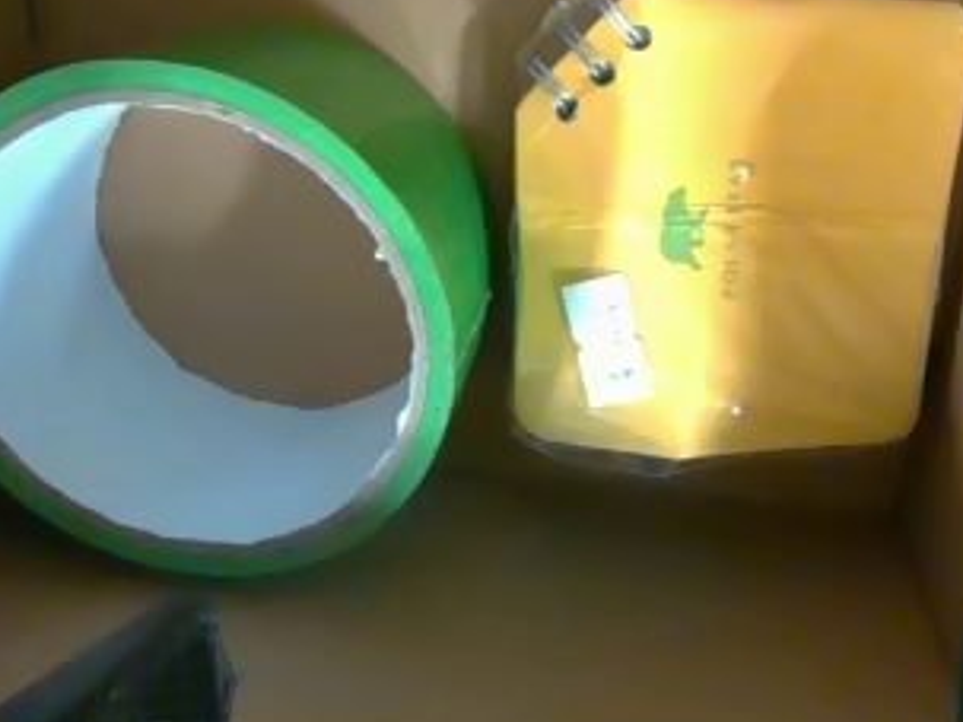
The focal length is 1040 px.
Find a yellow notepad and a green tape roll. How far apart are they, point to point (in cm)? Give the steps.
Yellow notepad: at (735, 192), depth ≈ 17.8 cm
Green tape roll: at (204, 478), depth ≈ 19.5 cm
Offset in the image plane ≈ 11.2 cm
Depth offset = 19.5 - 17.8 = 1.7 cm
Straight-line distance = √(offset in the image plane² + depth offset²) = √(11.2² + 1.7²) = 11.3 cm
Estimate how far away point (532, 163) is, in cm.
18.0
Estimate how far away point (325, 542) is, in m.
0.176
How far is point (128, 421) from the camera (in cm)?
19.9
